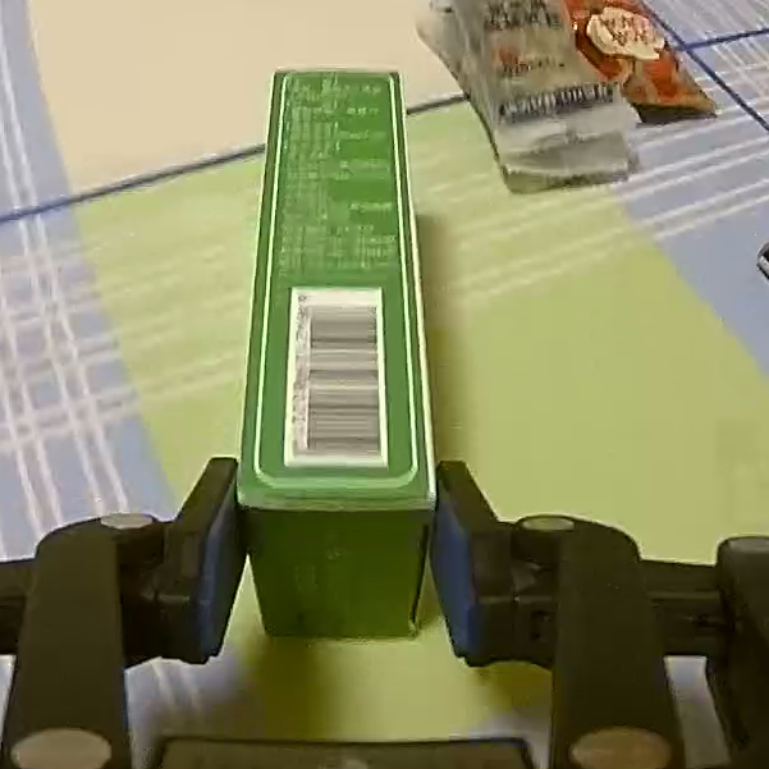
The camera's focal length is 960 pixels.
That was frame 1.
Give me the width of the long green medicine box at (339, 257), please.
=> 2.9 cm
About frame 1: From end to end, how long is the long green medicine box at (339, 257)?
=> 11.9 cm
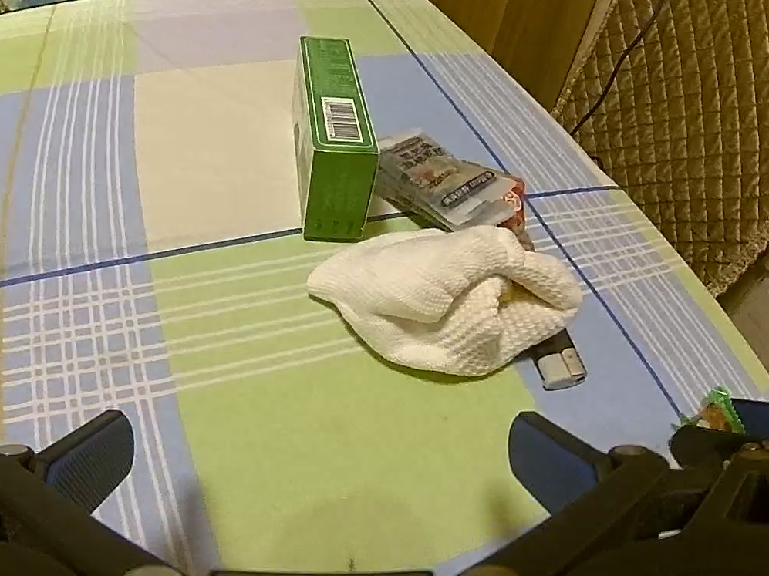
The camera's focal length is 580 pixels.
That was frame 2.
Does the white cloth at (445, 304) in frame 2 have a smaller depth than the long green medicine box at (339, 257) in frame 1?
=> no
